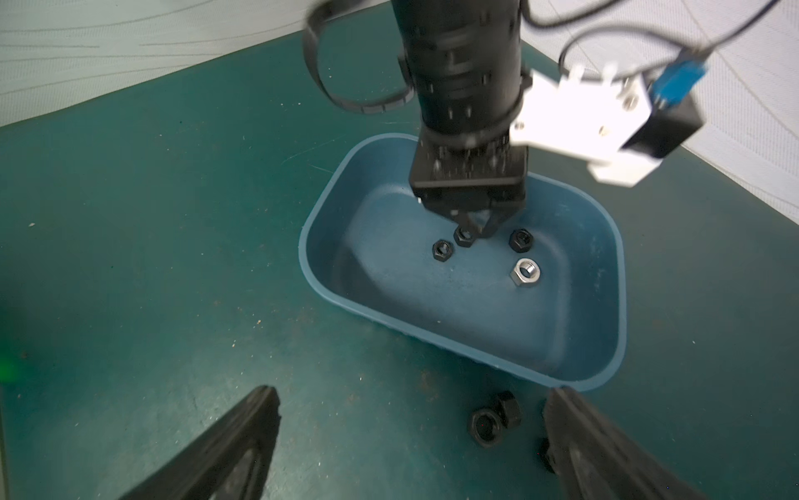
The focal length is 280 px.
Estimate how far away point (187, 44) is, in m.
0.405
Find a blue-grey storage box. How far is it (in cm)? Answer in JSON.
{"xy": [311, 259], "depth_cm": 22.3}
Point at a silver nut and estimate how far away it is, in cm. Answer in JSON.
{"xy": [526, 272], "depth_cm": 28.1}
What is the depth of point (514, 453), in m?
0.217
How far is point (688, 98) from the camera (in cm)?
14.9
